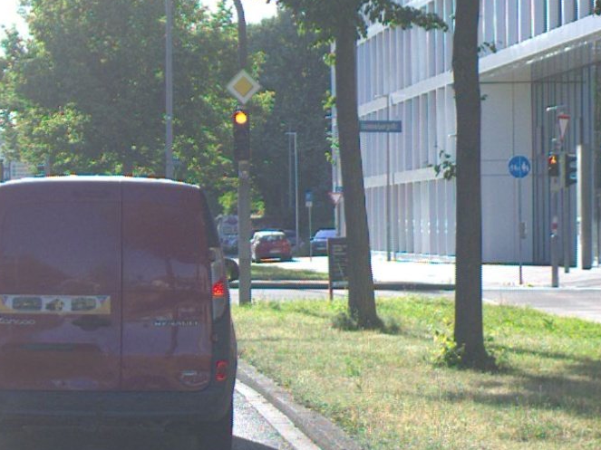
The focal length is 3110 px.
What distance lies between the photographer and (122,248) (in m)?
18.8

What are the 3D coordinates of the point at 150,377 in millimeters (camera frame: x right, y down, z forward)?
(-909, 917, 18795)

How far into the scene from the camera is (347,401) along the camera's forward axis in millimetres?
22490

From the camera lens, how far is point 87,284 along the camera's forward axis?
18781mm

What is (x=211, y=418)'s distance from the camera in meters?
19.3

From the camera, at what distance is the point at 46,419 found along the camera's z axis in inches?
763

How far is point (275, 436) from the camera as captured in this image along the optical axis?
20.7 metres

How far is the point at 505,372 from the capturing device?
25.7 meters

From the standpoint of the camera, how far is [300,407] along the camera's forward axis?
76.8ft

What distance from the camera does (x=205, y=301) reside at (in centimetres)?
1881

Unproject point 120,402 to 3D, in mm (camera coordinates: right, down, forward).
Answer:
(-1092, 1069, 18737)

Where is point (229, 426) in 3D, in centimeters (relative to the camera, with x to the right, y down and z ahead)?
(-44, 126, 1938)
